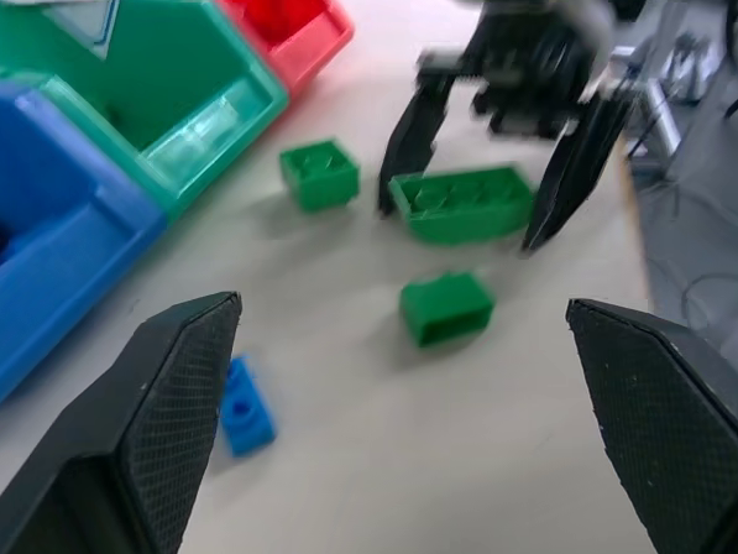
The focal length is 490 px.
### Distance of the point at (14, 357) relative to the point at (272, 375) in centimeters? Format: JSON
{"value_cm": 7.9}

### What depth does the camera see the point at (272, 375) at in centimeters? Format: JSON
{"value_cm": 17.6}

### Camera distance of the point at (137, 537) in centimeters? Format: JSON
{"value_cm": 6.1}

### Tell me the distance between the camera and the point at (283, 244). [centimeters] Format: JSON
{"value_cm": 23.3}

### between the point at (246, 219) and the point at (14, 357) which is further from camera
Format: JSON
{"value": "point at (246, 219)"}

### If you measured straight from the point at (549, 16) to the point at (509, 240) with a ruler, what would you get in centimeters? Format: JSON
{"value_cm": 9.5}

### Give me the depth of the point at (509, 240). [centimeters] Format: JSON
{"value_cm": 22.5}

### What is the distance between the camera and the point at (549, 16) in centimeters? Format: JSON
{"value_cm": 19.9}

